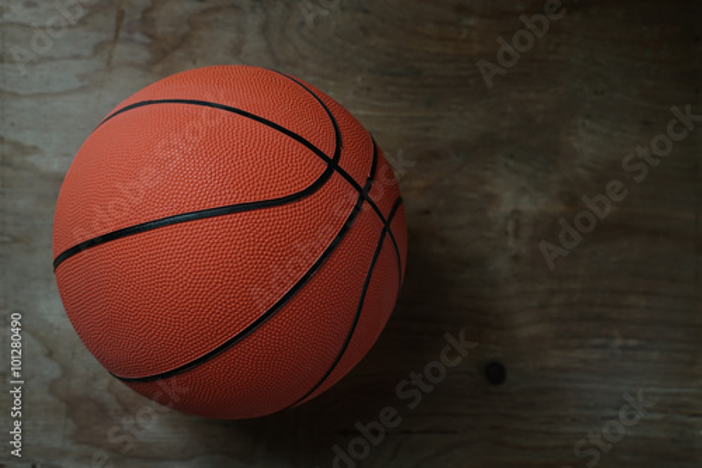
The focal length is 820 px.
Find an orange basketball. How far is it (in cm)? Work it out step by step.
Position in the image: (230, 241)
Edges: (56, 274), (402, 210)
Size in the image = √((402 - 56)² + (274 - 210)²) = 352 px
Physical size ≈ 23.8 cm
Depth = focal length × physical size / size in the image = 820 × 23.8 / 352 = 55.4 cm
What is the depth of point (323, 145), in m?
0.569
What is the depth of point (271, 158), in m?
0.547
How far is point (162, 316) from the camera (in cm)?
53.9
